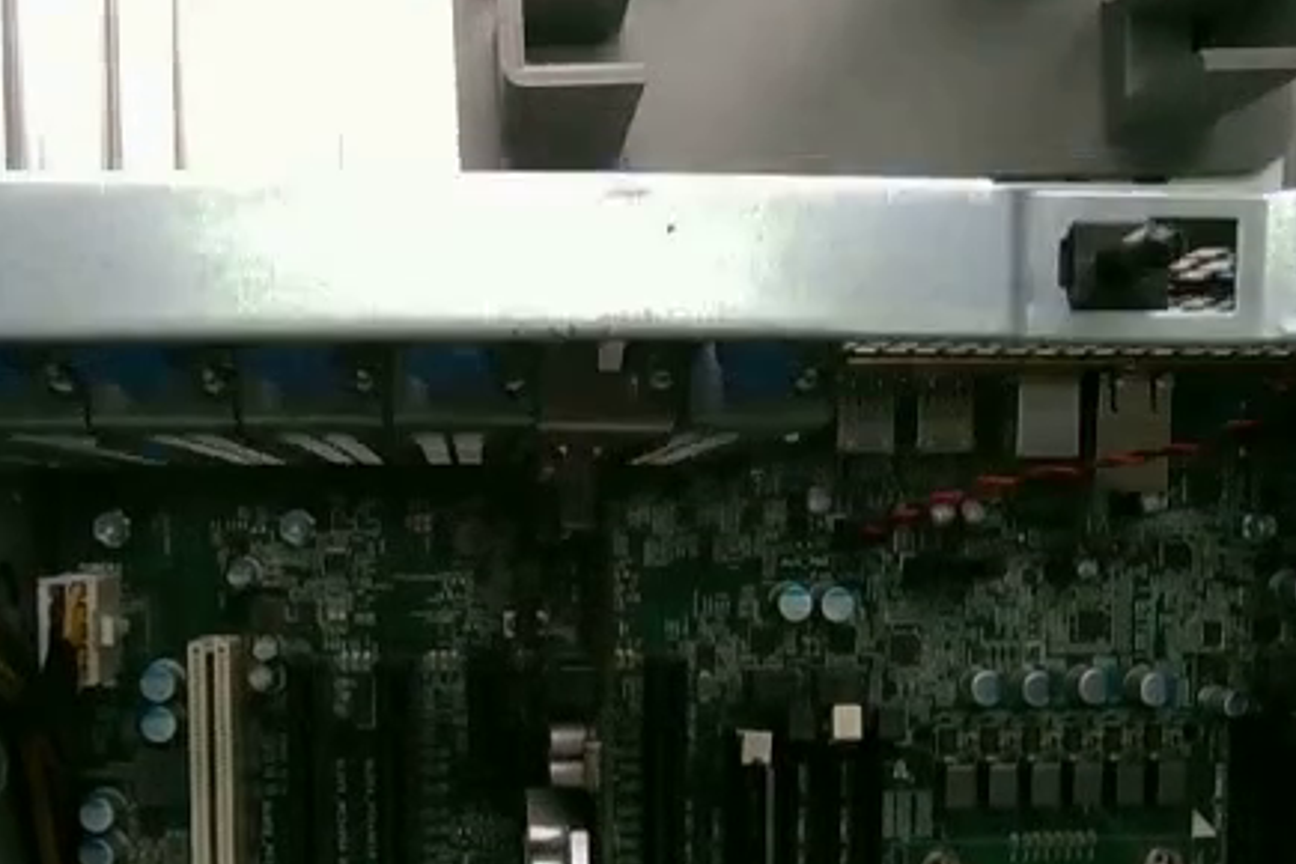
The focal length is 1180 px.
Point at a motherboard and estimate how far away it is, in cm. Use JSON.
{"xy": [823, 737], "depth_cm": 26.7}
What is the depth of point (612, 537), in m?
0.274
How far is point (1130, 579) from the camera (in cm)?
28.0
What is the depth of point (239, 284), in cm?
11.9
